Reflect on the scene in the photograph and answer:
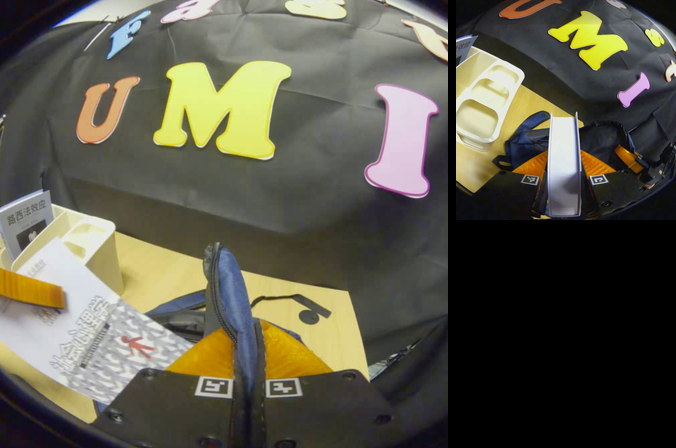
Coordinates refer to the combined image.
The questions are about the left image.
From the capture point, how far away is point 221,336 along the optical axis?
105mm

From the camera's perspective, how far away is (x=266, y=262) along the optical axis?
0.613 metres

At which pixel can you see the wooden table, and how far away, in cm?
(338, 335), 42.3 cm

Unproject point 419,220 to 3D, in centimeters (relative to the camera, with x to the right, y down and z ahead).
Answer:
(50.9, -1.2, 38.4)

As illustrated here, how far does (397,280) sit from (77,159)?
1265 mm

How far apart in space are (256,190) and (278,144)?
14.5cm

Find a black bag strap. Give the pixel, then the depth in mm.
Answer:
[316, 307], 523 mm

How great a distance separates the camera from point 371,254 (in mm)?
484

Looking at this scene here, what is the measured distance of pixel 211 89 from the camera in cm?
48.7

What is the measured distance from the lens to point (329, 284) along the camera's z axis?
0.586m

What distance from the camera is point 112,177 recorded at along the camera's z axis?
0.680m

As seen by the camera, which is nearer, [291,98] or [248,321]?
[248,321]

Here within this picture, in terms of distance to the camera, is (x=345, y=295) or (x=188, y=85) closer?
(x=188, y=85)

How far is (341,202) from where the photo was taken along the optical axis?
0.463 metres

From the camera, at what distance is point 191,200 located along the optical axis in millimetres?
606

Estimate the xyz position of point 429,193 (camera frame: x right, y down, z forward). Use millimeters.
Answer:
(516, -93, 347)

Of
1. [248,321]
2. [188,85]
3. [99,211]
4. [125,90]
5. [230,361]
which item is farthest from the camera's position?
[99,211]

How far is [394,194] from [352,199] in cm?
11.8

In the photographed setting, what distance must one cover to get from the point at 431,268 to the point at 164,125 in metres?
0.949
